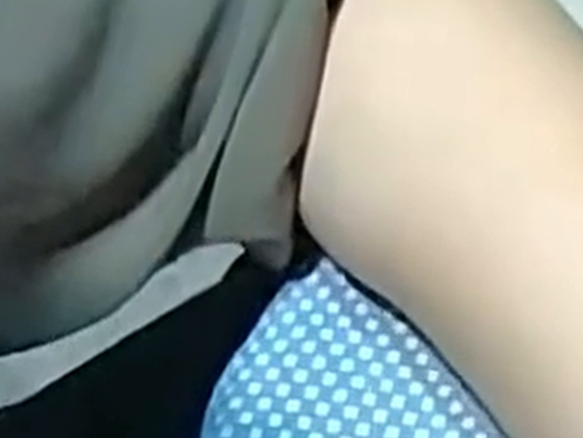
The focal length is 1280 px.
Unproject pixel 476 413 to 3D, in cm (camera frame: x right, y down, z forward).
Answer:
(4.2, 4.4, 29.0)

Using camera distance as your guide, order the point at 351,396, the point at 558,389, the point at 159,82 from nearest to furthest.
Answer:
the point at 558,389 → the point at 159,82 → the point at 351,396

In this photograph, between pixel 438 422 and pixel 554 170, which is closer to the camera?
pixel 554 170

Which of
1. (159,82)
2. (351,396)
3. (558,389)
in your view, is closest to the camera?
(558,389)

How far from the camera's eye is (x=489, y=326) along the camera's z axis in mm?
251

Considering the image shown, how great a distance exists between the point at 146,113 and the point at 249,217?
3.4 centimetres

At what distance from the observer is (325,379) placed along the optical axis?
30.3cm

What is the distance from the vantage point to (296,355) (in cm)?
30.8

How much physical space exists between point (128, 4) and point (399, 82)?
0.059 metres

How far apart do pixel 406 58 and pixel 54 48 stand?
75 mm

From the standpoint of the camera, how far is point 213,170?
28.0cm

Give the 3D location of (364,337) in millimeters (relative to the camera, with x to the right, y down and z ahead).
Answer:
(18, 28, 307)

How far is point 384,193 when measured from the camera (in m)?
0.265

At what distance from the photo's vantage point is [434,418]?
0.292 meters

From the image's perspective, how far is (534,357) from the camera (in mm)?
240

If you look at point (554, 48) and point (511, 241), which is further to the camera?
point (554, 48)

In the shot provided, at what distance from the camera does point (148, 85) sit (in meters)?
0.268

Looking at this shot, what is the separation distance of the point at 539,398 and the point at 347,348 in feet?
0.239

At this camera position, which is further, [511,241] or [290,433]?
[290,433]

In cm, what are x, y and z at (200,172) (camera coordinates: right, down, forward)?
(-1.9, -1.0, 27.9)

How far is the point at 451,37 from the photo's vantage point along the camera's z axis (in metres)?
0.282

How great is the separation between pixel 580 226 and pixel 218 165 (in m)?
0.080

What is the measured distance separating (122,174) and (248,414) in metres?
0.066
